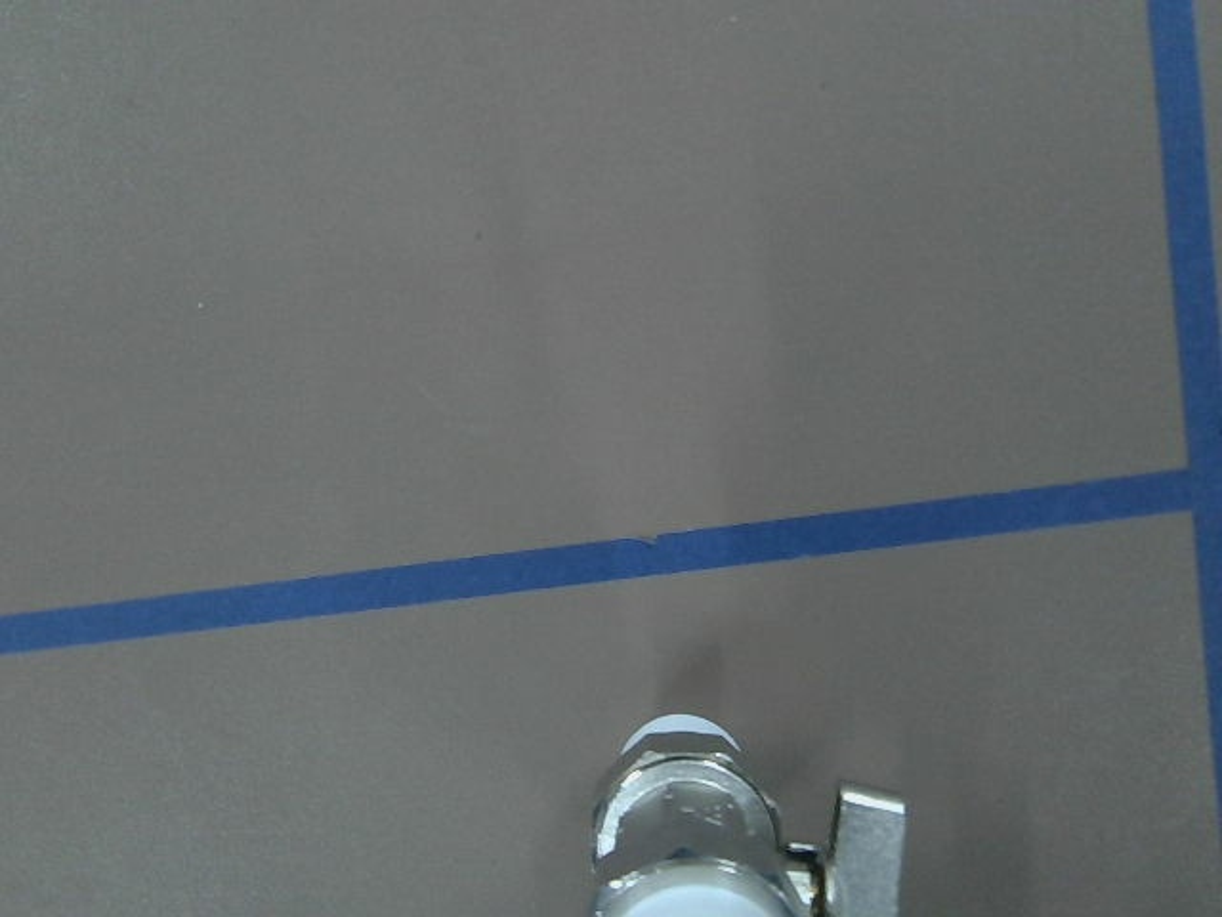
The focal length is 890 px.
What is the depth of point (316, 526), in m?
0.226
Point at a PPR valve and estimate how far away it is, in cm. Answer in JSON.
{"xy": [690, 845], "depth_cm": 15.4}
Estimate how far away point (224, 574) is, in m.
0.229
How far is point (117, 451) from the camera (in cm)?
22.7
